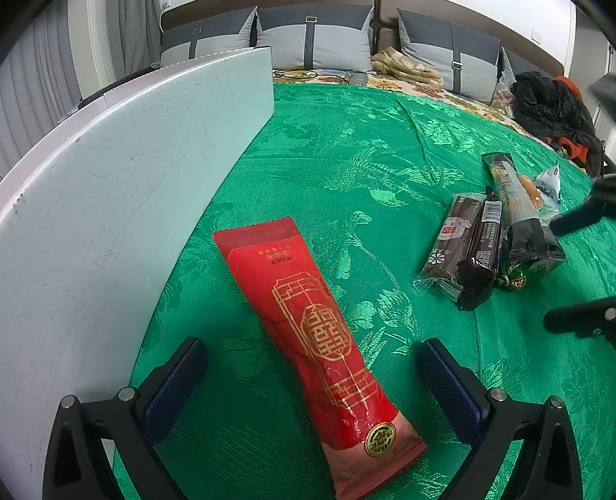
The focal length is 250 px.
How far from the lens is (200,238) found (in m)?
0.15

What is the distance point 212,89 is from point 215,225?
3.99 inches

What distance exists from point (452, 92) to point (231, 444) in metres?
1.39

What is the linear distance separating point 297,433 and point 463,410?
0.07m

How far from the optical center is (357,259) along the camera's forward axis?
0.470 feet

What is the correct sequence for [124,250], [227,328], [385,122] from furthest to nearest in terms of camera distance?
[385,122] > [227,328] > [124,250]

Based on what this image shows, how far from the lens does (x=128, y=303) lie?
0.10 m

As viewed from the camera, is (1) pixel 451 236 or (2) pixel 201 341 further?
(1) pixel 451 236

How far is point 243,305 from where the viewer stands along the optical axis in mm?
125

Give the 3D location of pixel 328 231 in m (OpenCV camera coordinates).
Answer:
(0.013, -0.012, 0.157)

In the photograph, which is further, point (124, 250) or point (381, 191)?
point (381, 191)

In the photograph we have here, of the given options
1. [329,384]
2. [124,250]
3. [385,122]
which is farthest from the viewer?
[385,122]

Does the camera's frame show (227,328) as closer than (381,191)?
Yes

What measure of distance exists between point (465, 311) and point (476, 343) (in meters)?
0.02

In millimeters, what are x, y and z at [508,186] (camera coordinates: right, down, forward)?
(177, -60, 163)

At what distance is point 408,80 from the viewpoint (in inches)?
33.40

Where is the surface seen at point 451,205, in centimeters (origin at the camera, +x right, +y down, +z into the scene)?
(10.9, -3.6, 16.7)

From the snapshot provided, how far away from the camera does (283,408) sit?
9.2cm

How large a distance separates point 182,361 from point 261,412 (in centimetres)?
4.0

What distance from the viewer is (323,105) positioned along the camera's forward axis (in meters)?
0.33

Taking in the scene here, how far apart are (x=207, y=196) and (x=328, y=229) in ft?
0.30

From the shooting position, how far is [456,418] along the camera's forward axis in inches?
2.41

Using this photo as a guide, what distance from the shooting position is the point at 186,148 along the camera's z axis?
13.3 centimetres
